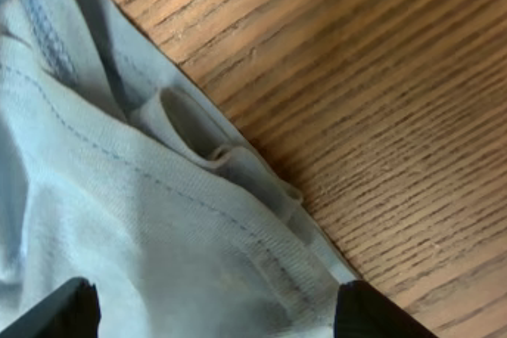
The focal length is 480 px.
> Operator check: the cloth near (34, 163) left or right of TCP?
Left.
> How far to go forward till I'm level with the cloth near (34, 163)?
0.051 m.
